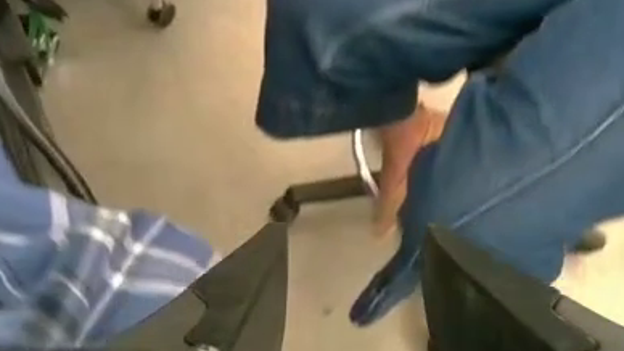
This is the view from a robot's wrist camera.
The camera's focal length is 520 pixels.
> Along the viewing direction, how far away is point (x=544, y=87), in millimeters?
424
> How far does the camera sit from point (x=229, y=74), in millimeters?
1228
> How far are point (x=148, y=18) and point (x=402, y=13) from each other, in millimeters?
943
